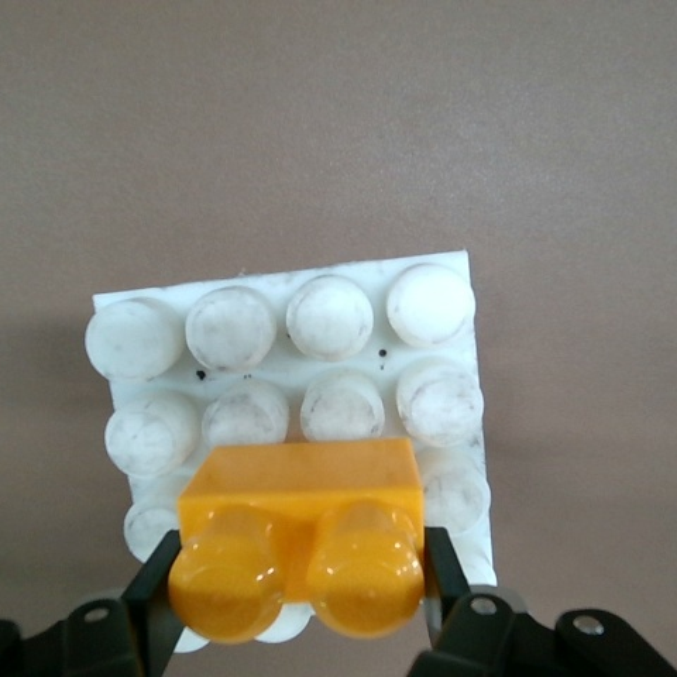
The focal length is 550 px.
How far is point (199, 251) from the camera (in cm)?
18.7
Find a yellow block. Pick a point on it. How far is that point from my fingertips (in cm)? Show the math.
Where the fingertips would meet: at (308, 551), depth ≈ 16.4 cm
Yellow block: at (315, 522), depth ≈ 13.8 cm
Forward = object depth - fingertip depth = 13.8 - 16.4 = -2.6 cm
Right of the fingertips ≈ 0.3 cm
Down from the fingertips ≈ -1.7 cm
Total distance = sqrt(forward^2 + right^2 + down^2) = sqrt((-2.6)^2 + 0.3^2 + (-1.7)^2) = 3.1 cm
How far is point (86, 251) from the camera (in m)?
0.19
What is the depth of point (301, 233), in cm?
18.6
